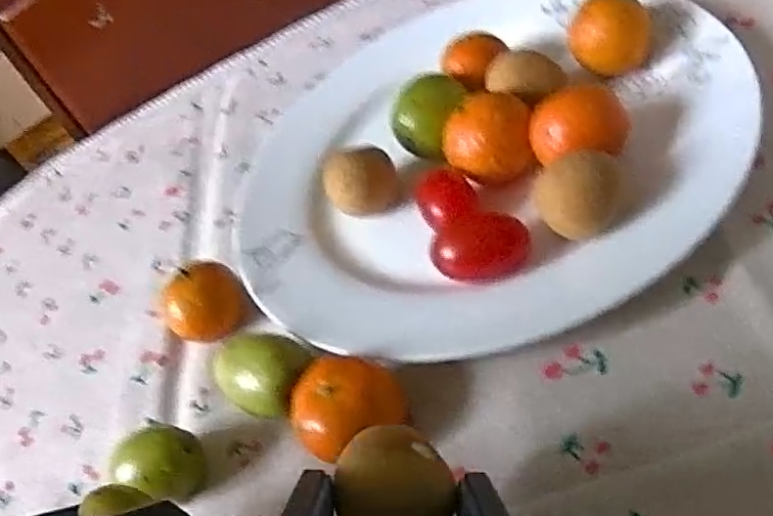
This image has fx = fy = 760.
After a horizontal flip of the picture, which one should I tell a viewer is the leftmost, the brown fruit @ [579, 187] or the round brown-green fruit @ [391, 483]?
the brown fruit
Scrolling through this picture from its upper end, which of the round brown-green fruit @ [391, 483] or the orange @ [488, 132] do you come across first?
the orange
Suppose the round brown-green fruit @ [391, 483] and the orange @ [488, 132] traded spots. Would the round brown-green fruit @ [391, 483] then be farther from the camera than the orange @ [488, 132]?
yes
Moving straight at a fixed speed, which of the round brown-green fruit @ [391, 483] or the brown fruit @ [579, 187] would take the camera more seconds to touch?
the brown fruit
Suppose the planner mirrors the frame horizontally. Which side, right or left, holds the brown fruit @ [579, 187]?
left
